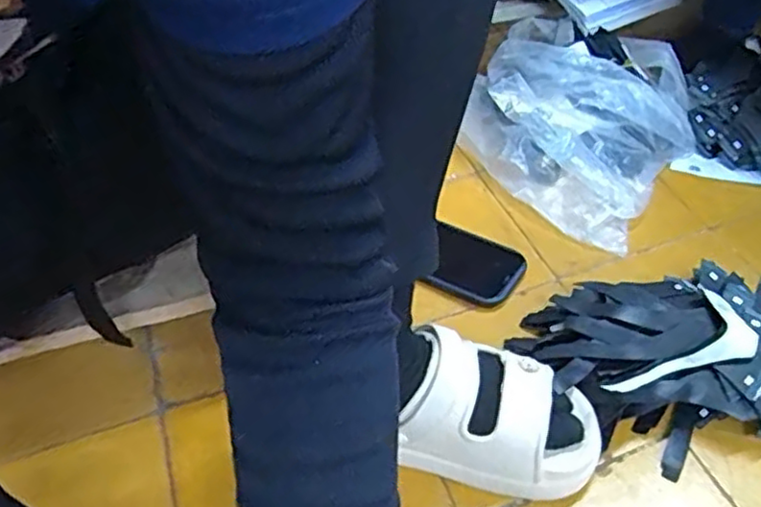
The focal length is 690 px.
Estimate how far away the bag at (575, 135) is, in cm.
84.2
